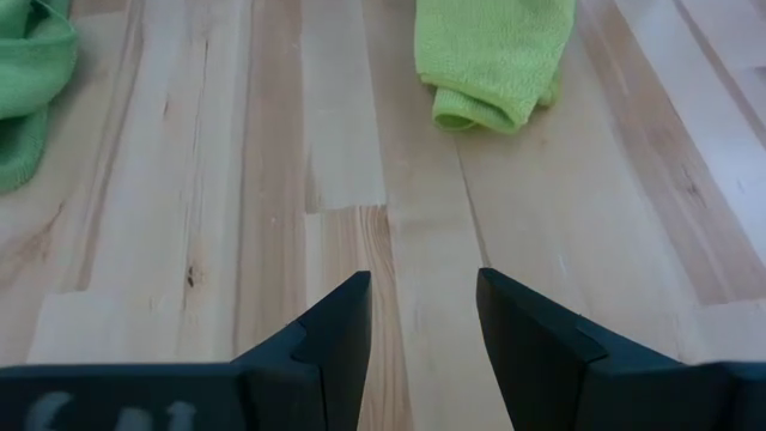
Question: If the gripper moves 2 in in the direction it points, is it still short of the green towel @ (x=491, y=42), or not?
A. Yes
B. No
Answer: A.

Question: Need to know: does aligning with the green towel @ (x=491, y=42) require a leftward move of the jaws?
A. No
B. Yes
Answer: A.

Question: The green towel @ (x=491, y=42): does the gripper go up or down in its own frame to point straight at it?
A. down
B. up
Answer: B.

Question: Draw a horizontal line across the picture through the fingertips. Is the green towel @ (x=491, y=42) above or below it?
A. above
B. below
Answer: A.

